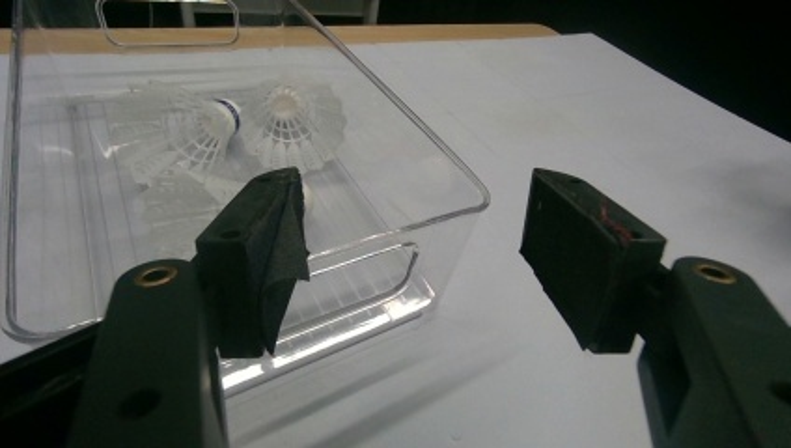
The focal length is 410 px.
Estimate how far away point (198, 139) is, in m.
0.26
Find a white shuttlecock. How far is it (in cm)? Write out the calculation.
Location: (295, 120)
Edge pixels: (246, 122), (342, 131)
Size in pixels = sqrt((342 - 246)^2 + (131 - 122)^2) = 96 px
Actual size: about 6.3 cm
Distance from the camera = focal length * actual size / size in pixels = 410 * 6.3 / 96 = 26.9 cm
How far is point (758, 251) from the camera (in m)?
0.32
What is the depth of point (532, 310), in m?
0.23
